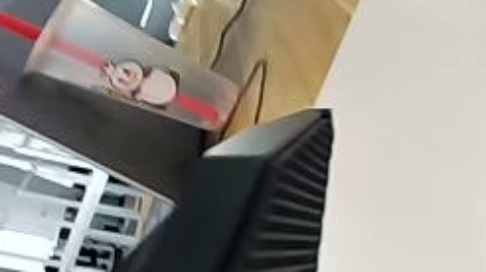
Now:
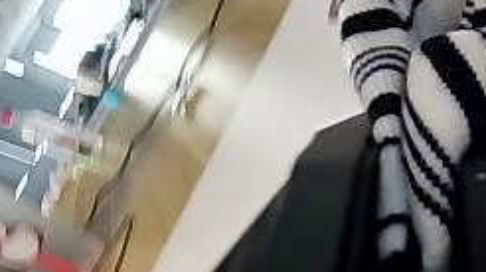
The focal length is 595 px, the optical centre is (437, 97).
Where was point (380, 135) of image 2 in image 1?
moved
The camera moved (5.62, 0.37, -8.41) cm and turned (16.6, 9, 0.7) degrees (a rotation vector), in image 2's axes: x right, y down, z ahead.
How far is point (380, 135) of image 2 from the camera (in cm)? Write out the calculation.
Same point in image 1: it moved, so can't triangulate
Depth ≈ 8.0 cm
